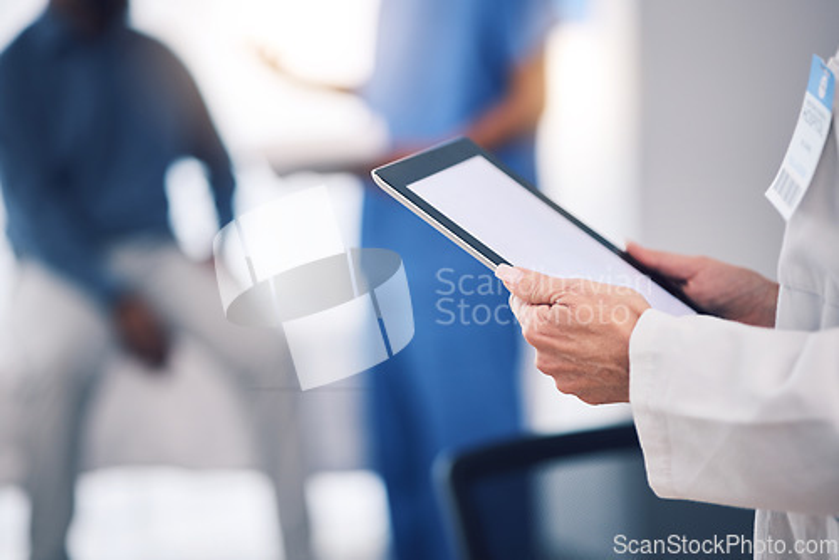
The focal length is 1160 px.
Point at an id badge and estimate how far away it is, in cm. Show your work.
Location: (806, 141)
Edge pixels: (784, 218), (826, 64)
Apparent span = sqrt((826 - 784)**2 + (218 - 64)**2) = 160 px
Physical span ~ 11.4 cm
Distance = focal length * physical span / apparent span = 1160 * 11.4 / 160 = 82.7 cm
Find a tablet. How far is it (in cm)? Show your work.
Location: (514, 222)
Edge pixels: (386, 165), (698, 309)
Apparent span = sqrt((698 - 386)**2 + (309 - 165)**2) = 344 px
Physical span ~ 26.6 cm
Distance = focal length * physical span / apparent span = 1160 * 26.6 / 344 = 89.7 cm
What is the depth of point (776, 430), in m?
0.769
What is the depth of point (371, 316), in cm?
88.2
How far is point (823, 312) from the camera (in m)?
0.819
